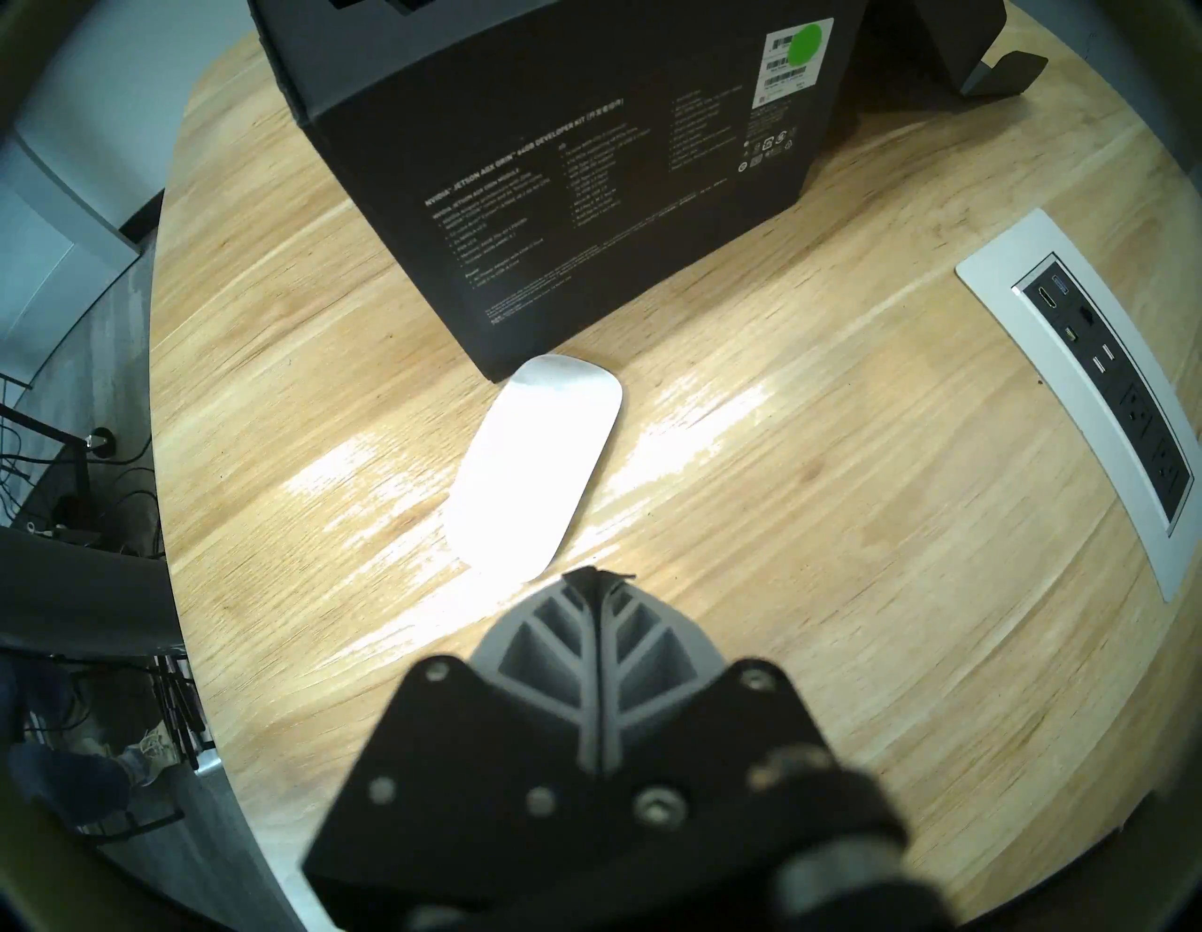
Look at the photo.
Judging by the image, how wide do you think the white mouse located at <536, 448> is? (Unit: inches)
2

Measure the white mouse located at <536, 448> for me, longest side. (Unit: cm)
11

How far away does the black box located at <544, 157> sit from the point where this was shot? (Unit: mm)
138

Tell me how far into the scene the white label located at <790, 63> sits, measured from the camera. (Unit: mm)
152

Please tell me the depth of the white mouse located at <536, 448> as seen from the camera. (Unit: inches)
8

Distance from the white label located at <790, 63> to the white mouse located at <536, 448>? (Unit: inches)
8

